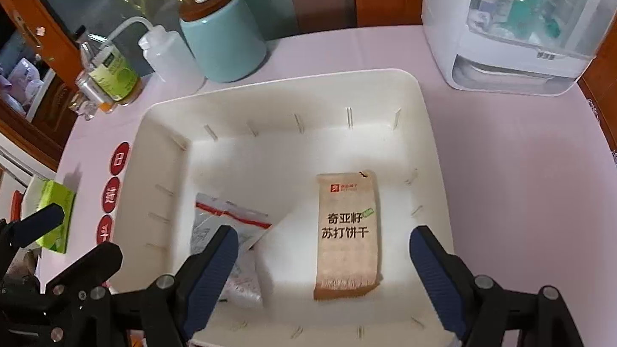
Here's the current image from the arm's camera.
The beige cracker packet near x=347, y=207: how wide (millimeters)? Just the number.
58
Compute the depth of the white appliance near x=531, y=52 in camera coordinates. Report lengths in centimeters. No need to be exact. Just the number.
21
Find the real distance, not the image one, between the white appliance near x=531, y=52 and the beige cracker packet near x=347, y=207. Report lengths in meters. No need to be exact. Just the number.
0.28
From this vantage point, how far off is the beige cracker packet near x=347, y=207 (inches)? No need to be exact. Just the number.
10
